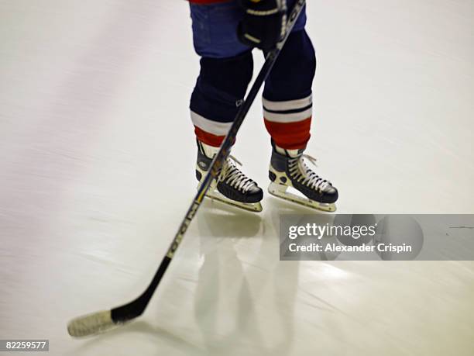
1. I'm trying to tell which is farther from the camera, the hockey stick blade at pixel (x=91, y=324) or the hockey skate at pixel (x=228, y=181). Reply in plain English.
Between the hockey skate at pixel (x=228, y=181) and the hockey stick blade at pixel (x=91, y=324), the one that lies farther from the camera is the hockey skate.
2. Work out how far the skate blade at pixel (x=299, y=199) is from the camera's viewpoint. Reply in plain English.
The depth at the skate blade at pixel (x=299, y=199) is 311cm.
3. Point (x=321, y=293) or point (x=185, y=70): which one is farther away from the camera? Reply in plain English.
Between point (x=321, y=293) and point (x=185, y=70), the greater distance from the camera belongs to point (x=185, y=70).
